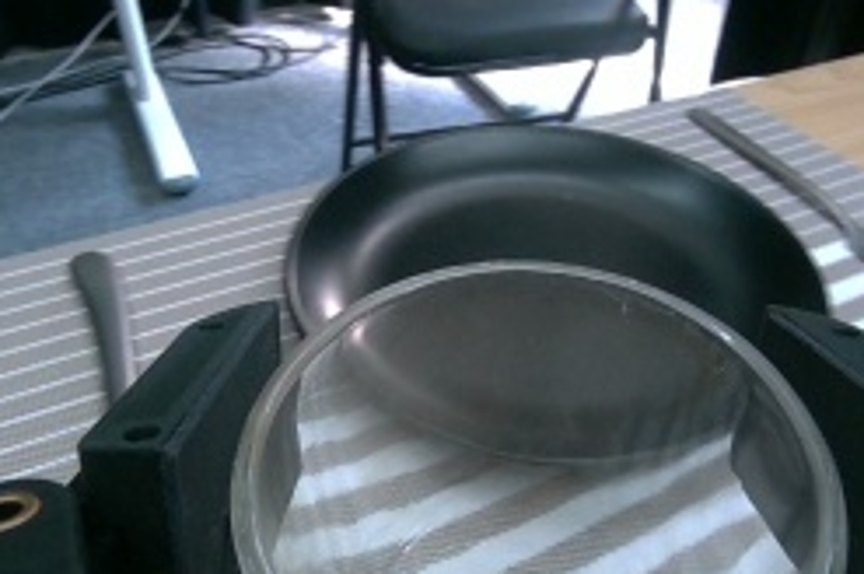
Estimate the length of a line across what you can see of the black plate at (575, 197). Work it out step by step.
Real size ≈ 20.6 cm
Edge pixels: (299, 227), (792, 234)
Size in the image = √((792 - 299)² + (234 - 227)²) = 493 px
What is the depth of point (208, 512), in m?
0.078
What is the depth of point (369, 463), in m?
0.107
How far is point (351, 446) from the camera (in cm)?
10.1
